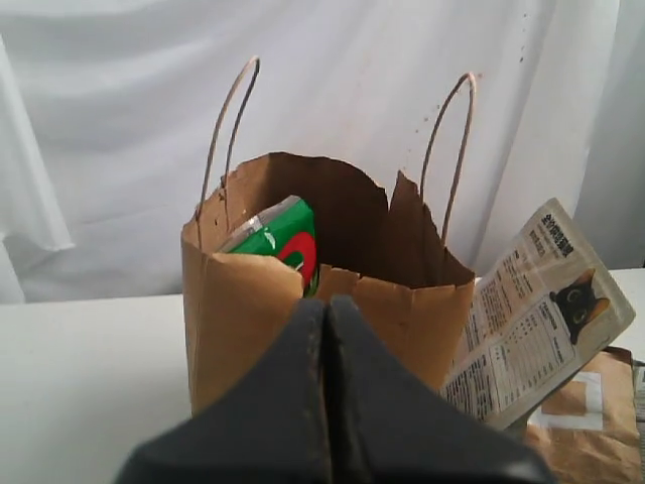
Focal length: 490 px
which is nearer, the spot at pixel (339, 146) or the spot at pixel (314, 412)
spot at pixel (314, 412)

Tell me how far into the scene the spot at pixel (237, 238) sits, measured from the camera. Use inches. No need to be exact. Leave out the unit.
13

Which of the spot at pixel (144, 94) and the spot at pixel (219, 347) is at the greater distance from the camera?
spot at pixel (144, 94)

